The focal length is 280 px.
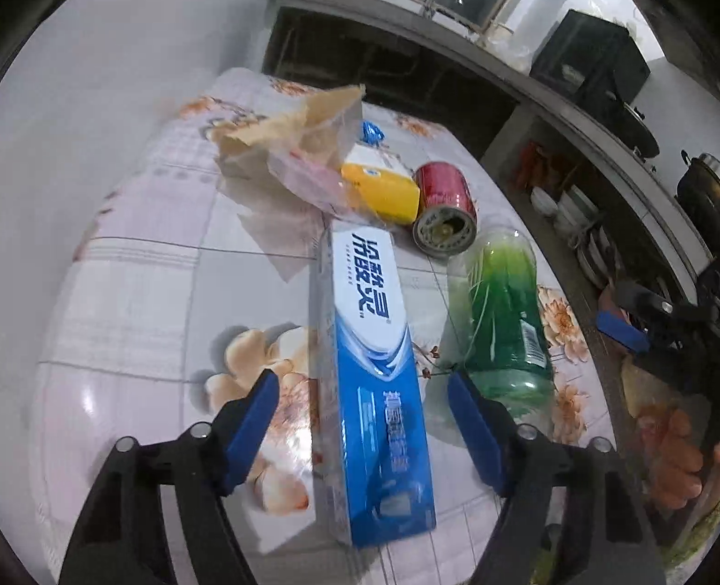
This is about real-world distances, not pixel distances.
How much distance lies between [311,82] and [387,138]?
3.623 feet

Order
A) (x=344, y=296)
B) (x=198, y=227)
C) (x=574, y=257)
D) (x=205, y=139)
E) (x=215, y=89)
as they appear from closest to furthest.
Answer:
1. (x=344, y=296)
2. (x=198, y=227)
3. (x=205, y=139)
4. (x=215, y=89)
5. (x=574, y=257)

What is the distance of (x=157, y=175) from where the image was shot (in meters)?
0.20

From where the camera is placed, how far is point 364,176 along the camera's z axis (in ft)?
0.73

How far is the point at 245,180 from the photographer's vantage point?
238 millimetres

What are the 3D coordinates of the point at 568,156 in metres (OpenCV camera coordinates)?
(0.874, -0.586, 0.853)

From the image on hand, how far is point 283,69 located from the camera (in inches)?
41.30

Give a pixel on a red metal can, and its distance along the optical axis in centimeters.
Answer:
[444, 196], 22.9 centimeters

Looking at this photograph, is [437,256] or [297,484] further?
[437,256]

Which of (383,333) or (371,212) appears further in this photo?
(371,212)

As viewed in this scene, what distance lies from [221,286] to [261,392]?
4.09 inches

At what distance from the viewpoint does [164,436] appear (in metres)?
0.11

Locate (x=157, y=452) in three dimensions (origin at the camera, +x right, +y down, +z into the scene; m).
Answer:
(-0.061, 0.047, 0.059)

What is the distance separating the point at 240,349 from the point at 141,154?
24.4 cm

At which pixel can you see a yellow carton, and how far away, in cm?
[382,191], 22.5 cm

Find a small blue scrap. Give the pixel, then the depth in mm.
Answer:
(371,131), 311 mm

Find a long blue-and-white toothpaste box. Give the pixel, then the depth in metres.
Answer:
(369, 343), 0.149 metres

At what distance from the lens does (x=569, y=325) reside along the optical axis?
0.997ft

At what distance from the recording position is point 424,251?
263mm

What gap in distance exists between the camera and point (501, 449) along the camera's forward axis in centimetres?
6.5

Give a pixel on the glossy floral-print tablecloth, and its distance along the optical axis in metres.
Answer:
[129, 279], 0.144 metres

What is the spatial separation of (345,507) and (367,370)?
2.70 inches
